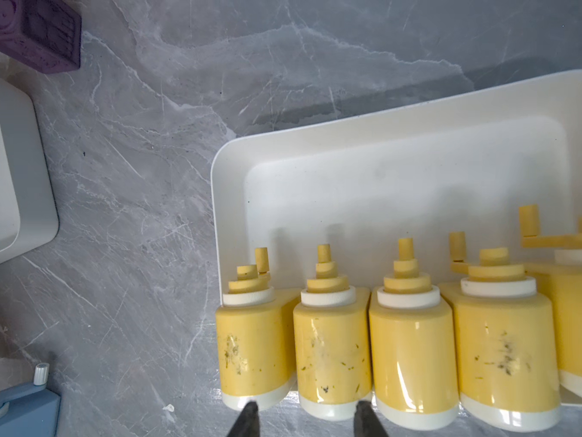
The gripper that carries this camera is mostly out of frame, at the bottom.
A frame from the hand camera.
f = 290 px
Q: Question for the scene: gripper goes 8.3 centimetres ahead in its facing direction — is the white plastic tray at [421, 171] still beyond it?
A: yes
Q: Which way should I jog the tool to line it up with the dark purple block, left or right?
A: left
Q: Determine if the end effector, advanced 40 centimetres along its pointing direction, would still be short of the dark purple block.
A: no
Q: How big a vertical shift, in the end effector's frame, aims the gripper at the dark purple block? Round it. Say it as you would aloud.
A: up fourteen centimetres
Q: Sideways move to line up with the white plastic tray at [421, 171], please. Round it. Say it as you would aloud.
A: right nine centimetres
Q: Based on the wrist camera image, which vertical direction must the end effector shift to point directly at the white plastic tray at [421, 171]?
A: up
